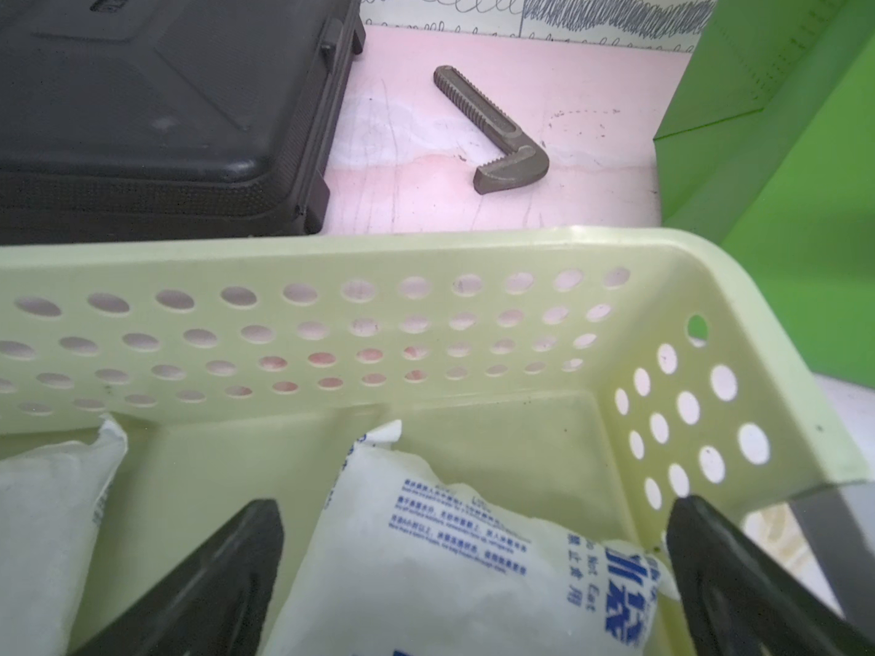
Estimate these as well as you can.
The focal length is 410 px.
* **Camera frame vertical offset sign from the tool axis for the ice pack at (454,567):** down
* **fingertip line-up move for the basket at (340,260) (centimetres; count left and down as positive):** +3.5, -4.6
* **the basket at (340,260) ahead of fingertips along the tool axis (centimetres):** 3.5
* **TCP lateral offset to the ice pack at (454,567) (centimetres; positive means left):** +0.6
